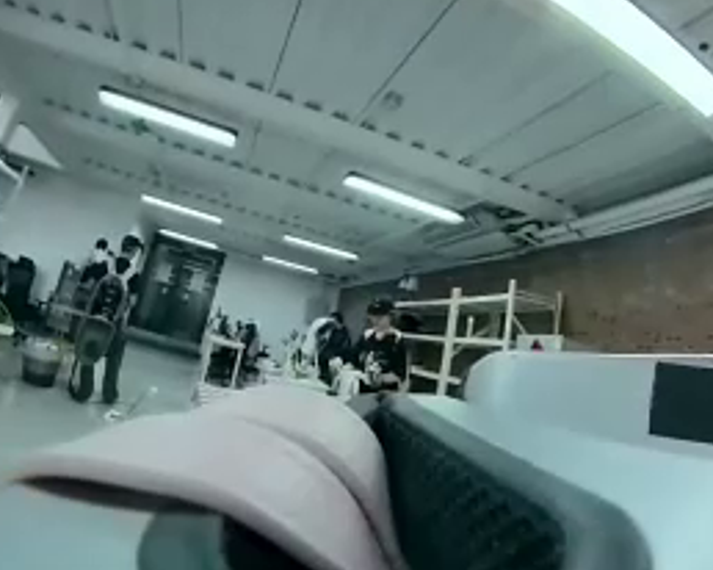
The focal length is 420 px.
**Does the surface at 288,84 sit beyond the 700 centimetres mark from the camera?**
No

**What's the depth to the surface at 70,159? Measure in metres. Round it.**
4.38

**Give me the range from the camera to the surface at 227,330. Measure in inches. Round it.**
217

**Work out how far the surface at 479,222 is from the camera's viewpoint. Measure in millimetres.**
4709

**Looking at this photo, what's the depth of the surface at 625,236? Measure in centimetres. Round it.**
362

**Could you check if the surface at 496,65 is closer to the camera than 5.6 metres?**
Yes

